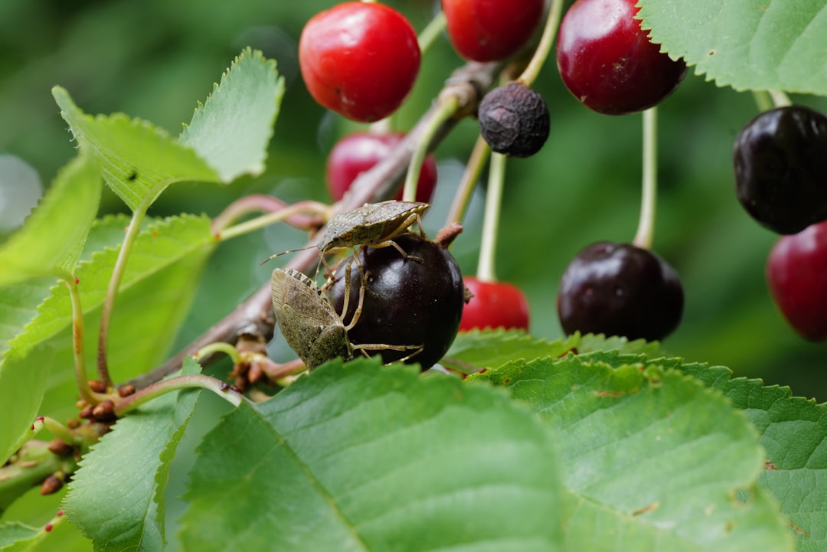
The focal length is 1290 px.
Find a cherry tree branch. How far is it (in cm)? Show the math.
Pixel: (361, 194)
Endpoints: (135, 386), (499, 65)
Size in pixels = sqrt((499 - 135)^2 + (386 - 65)^2) = 485 px
True size ≈ 8.4 cm
Depth = focal length * true size / size in pixels = 1290 * 8.4 / 485 = 22.3 cm
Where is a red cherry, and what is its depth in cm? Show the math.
Pixel: (366, 158)
Endpoints: (328, 157), (436, 172)
Size in pixels = sqrt((436 - 328)^2 + (172 - 157)^2) = 109 px
True size ≈ 2.2 cm
Depth = focal length * true size / size in pixels = 1290 * 2.2 / 109 = 26.0 cm
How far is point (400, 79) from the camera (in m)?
0.208
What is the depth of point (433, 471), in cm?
14.8
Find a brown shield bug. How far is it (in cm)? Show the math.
Pixel: (313, 321)
Endpoints: (270, 283), (414, 353)
Size in pixels = sqrt((414 - 270)^2 + (353 - 283)^2) = 160 px
True size ≈ 2.2 cm
Depth = focal length * true size / size in pixels = 1290 * 2.2 / 160 = 17.7 cm
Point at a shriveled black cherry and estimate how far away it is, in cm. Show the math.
Pixel: (403, 298)
Endpoints: (345, 259), (455, 336)
Size in pixels = sqrt((455 - 345)^2 + (336 - 259)^2) = 134 px
True size ≈ 1.8 cm
Depth = focal length * true size / size in pixels = 1290 * 1.8 / 134 = 17.3 cm
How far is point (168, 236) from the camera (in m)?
0.225
